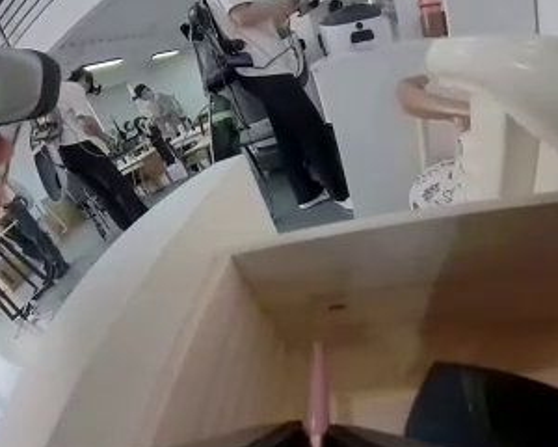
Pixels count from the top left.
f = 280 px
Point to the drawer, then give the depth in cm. (391,263), 11.5 centimetres
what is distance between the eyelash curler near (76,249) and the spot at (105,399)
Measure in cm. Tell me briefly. I can't see the eyelash curler here.
